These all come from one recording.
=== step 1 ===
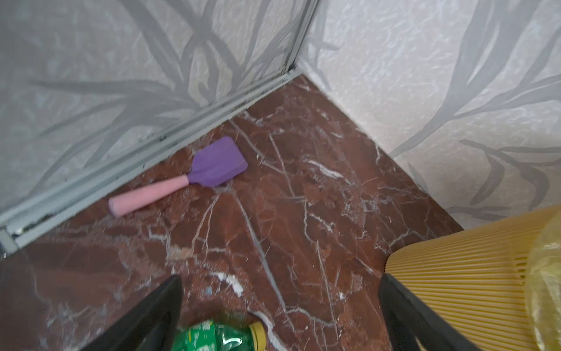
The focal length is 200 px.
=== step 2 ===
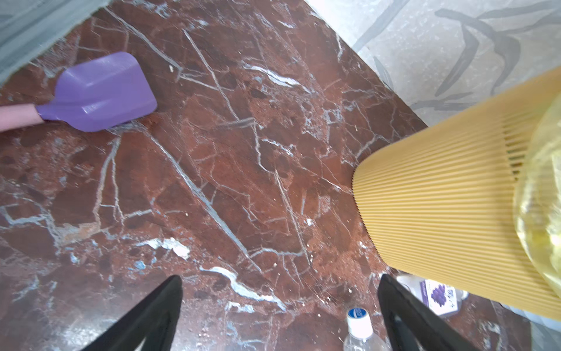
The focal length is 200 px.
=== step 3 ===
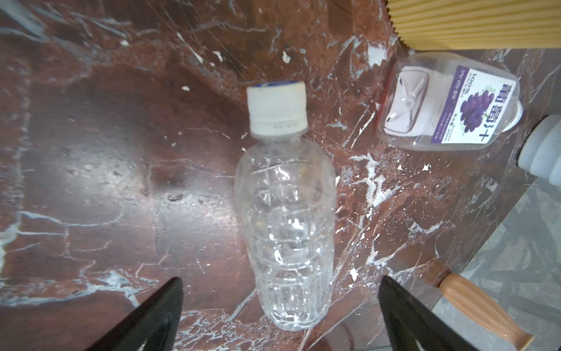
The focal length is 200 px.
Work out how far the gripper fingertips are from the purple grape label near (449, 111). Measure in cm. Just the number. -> 17.0
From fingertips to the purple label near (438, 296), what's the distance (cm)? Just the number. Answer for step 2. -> 39.8
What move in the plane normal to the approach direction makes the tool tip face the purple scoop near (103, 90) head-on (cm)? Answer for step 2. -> left by 18.8 and up by 6.8
